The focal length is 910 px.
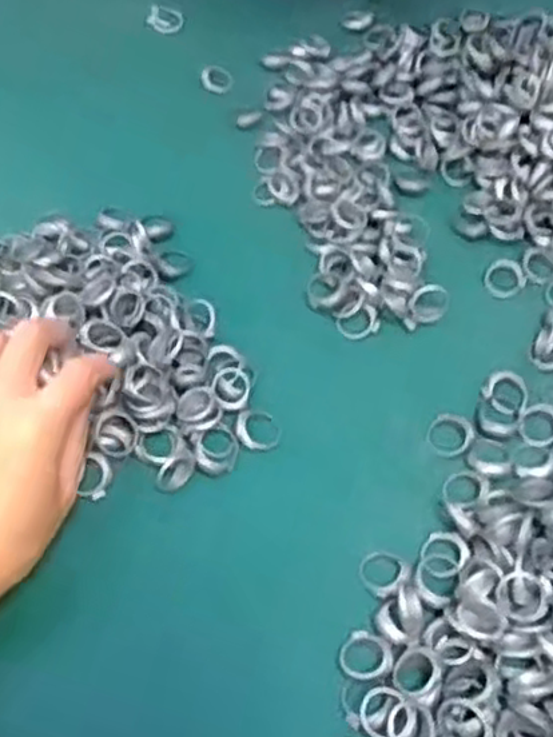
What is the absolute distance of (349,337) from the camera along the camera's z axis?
519 mm

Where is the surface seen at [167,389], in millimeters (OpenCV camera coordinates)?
(-57, 11, 473)

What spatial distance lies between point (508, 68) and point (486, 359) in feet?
0.80

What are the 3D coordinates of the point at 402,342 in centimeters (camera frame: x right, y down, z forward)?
(7.1, -1.5, 51.8)

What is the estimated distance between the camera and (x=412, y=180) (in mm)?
599

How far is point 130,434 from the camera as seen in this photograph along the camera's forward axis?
460 millimetres

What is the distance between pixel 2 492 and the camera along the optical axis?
381 mm

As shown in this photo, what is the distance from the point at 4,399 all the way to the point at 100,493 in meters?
0.08

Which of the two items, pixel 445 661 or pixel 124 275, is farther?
pixel 124 275

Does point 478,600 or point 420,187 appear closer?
point 478,600

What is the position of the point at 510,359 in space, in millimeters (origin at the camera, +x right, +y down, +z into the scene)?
(129, -5, 511)

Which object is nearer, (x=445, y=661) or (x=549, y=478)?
(x=445, y=661)

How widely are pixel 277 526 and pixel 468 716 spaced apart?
0.12 meters

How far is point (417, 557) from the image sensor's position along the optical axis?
1.432 ft

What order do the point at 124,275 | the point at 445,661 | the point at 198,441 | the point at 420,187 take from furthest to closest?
the point at 420,187 → the point at 124,275 → the point at 198,441 → the point at 445,661

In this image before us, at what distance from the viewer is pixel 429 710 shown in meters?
0.39

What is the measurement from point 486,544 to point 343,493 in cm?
7.2

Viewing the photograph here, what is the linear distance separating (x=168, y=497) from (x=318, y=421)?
9.0 centimetres

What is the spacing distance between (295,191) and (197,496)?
22.3 centimetres

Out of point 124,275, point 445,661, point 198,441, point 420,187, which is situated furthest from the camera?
point 420,187

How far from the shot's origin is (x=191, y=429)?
18.41 inches

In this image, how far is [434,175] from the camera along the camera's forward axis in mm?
602

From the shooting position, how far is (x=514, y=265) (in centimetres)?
55.4
